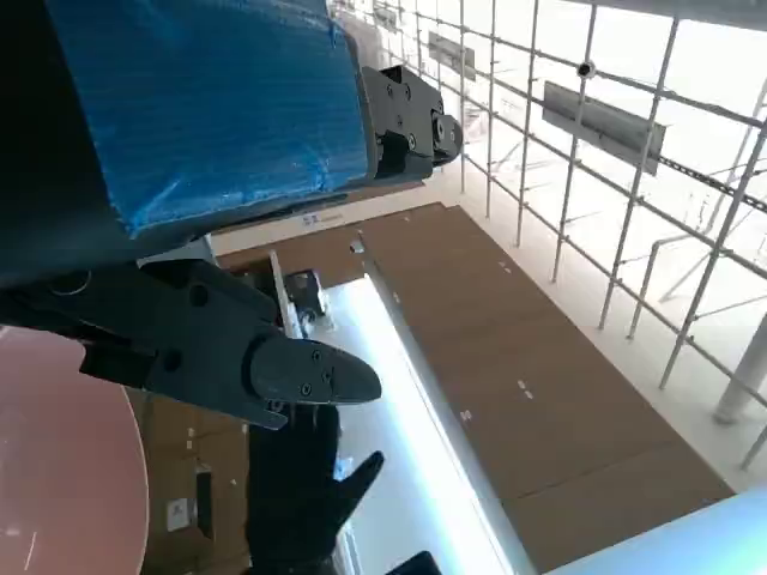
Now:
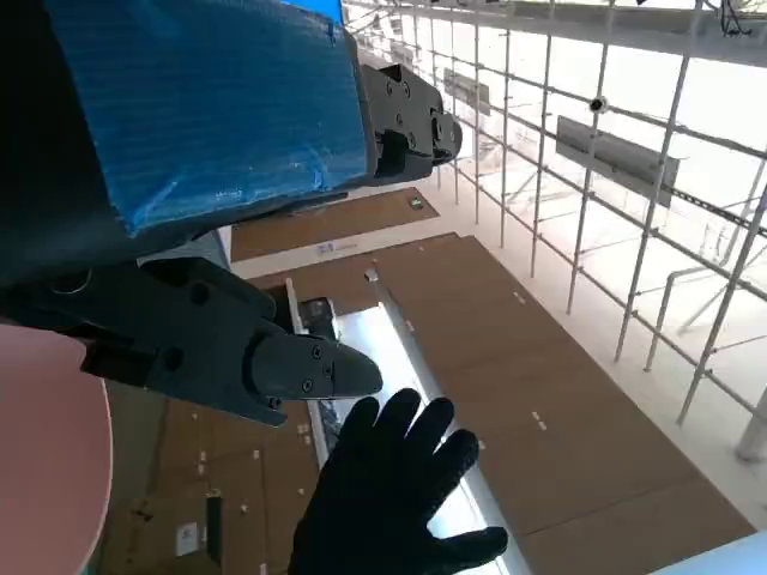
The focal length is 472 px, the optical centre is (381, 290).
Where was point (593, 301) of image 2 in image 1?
[578, 270]
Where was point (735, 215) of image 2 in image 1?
[720, 182]
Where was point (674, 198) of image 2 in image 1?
[660, 165]
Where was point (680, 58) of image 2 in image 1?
[670, 20]
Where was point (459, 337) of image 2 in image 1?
[446, 308]
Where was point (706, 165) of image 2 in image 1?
[693, 132]
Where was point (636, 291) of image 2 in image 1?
[621, 260]
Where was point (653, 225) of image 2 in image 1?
[639, 194]
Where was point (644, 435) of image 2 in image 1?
[627, 402]
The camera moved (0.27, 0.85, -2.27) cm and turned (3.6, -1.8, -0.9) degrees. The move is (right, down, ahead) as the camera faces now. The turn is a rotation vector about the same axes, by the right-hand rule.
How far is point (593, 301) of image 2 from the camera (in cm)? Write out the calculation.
Same point in image 1: (578, 270)
Lens distortion: small
With the camera's turn undone = (578, 270) rotated by (-3.6, 1.8, 0.9) degrees = (596, 303)
Parallax in x = 596 − 593 = 3 px, too small to triangulate
Depth ≈ 264.7 cm
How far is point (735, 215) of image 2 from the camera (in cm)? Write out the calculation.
Same point in image 1: (720, 182)
Lens distortion: small
With the camera's turn undone = (720, 182) rotated by (-3.6, 1.8, 0.9) degrees = (740, 216)
Parallax in x = 740 − 735 = 5 px, too small to triangulate
Depth ≈ 201.1 cm
